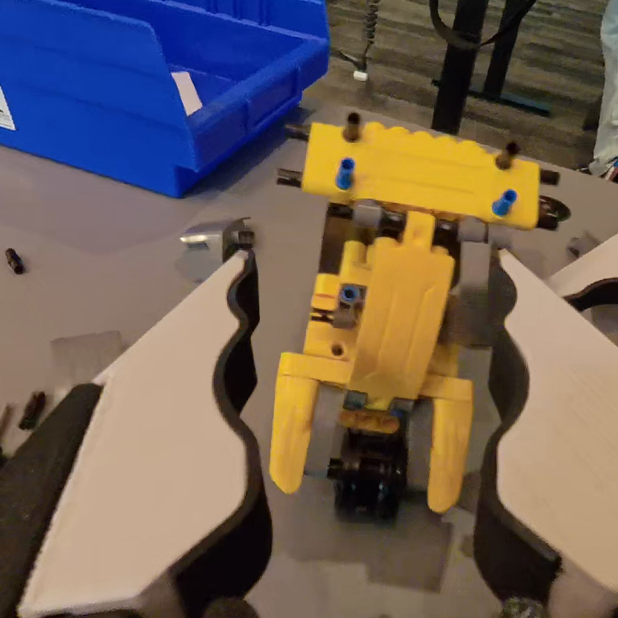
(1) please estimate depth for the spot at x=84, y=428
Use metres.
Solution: ~0.087 metres
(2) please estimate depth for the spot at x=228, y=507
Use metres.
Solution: ~0.073 metres
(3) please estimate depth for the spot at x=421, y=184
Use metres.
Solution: ~0.155 metres
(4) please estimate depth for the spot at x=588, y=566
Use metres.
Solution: ~0.061 metres
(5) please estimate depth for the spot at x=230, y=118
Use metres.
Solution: ~0.343 metres
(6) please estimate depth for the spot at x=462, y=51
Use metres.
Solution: ~1.492 metres
